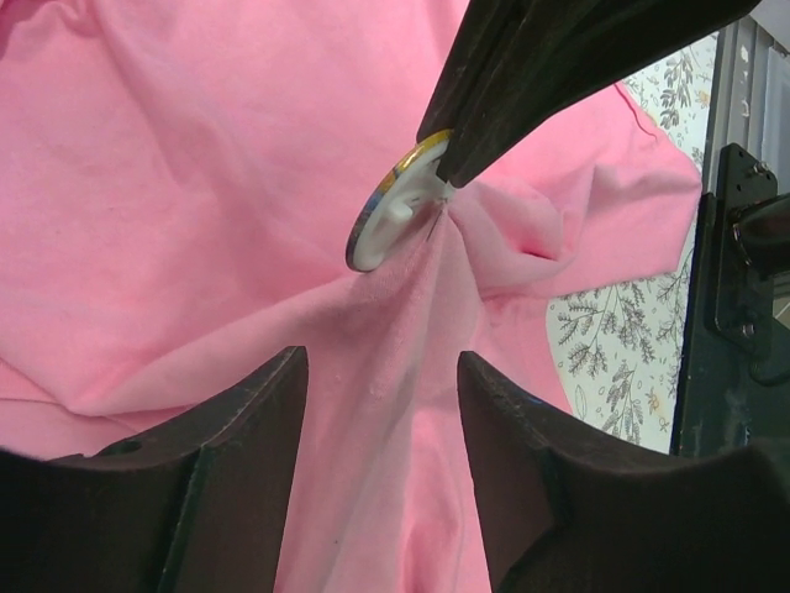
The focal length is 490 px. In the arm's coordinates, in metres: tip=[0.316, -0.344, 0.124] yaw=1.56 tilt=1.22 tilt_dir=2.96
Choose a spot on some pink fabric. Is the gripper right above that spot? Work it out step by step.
Pink fabric: at (195, 153)
Spot straight below the gripper: (301, 394)
Error right in the picture ≈ -0.062 m
Error up in the picture ≈ 0.112 m
Picture right, in the arm's axes = (cos(yaw), sin(yaw)) = (cos(1.56), sin(1.56)) = (0.011, 1.000)
Picture up, in the arm's axes = (-sin(yaw), cos(yaw)) = (-1.000, 0.011)
Move = error right × picture right + error up × picture up = -0.062 × (0.011, 1.000) + 0.112 × (-1.000, 0.011) = (-0.113, -0.061) m
New position = tip + move = (0.316, -0.344) + (-0.113, -0.061) = (0.203, -0.405) m
Length of the move = √((-0.113)² + (-0.061)²) = 0.128 m
Lined up (within 0.02 m)? 0.128 ≥ 0.02, so no
